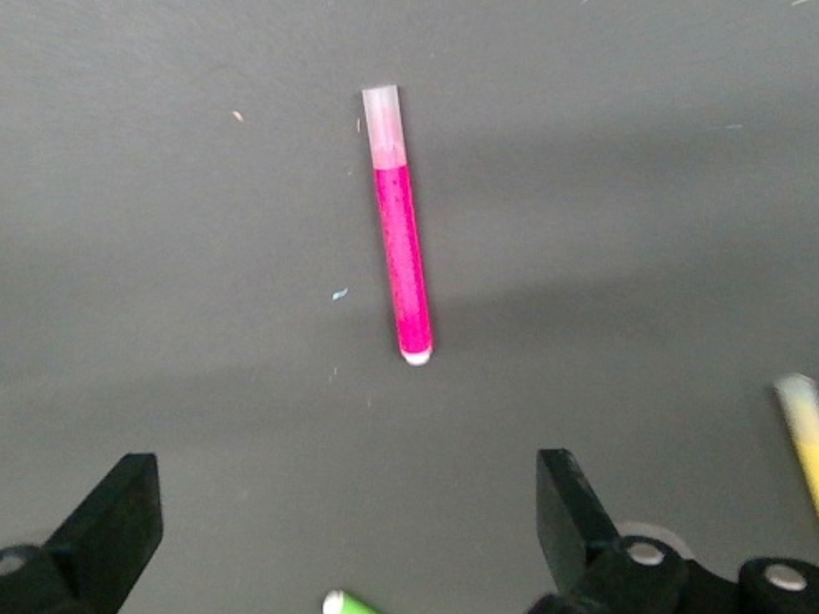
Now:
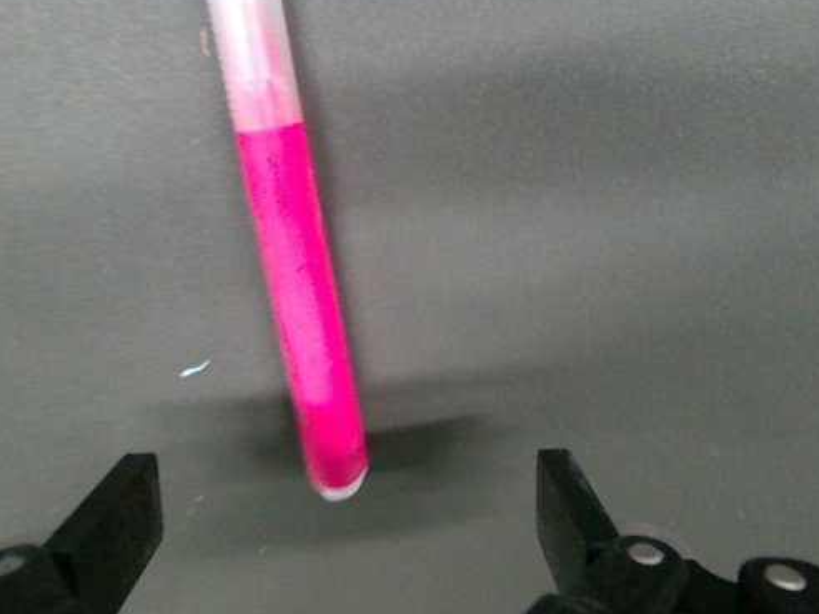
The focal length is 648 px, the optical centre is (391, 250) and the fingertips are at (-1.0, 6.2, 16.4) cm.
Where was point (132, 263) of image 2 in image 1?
[311, 236]
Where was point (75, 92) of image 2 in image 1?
[290, 149]
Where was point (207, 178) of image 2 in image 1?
[354, 191]
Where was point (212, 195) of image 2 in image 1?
[356, 199]
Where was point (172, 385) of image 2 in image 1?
[326, 303]
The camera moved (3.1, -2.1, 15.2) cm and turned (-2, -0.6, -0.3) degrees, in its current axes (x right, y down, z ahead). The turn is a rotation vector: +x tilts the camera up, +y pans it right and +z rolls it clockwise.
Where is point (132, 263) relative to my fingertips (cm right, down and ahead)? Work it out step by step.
Same point in image 1: (311, 236)
Lens distortion: small
Without the rotation = (311, 236) rotated by (2, 0.6, 0.3) degrees = (318, 213)
Disparity in x = 318 − 132 = 186 px
Pixels from centre = 318 − 391 = -73 px
Depth = (focal length × move right − pixels from centre × move ahead) / disparity = (648 × 3.1 − (-73) × 15.2) / 186 = (2008.8 − (-1109.6)) / 186 = 3118.4 / 186 = 16.8 cm
Right of the camera = (x − centre x) × depth / focal length = (132 − 391) × 16.8 / 648 = -6.7 cm
Down from the camera = (y − centre y) × depth / focal length = (263 − 250) × 16.8 / 648 = 0.3 cm
Offset = (right, down, depth) − fingertips = (-6.7, 0.3, 16.8) − (-1.0, 6.2, 16.4) = (-5.7, -5.9, 0.4) cm
Between the fingers? no
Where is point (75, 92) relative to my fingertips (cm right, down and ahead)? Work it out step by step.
Same point in image 1: (290, 149)
Lens distortion: small
Without the rotation = (290, 149) rotated by (2, 0.6, 0.3) degrees = (297, 125)
Disparity in x = 297 − 75 = 222 px
Pixels from centre = 297 − 391 = -94 px
Depth = (focal length × move right − pixels from centre × move ahead) / disparity = (648 × 3.1 − (-94) × 15.2) / 222 = (2008.8 − (-1428.8)) / 222 = 3437.6 / 222 = 15.5 cm
Right of the camera = (x − centre x) × depth / focal length = (75 − 391) × 15.5 / 648 = -7.6 cm
Down from the camera = (y − centre y) × depth / focal length = (92 − 250) × 15.5 / 648 = -3.8 cm
Offset = (right, down, depth) − fingertips = (-7.6, -3.8, 15.5) − (-1.0, 6.2, 16.4) = (-6.6, -10.0, -0.9) cm
Between the fingers? no
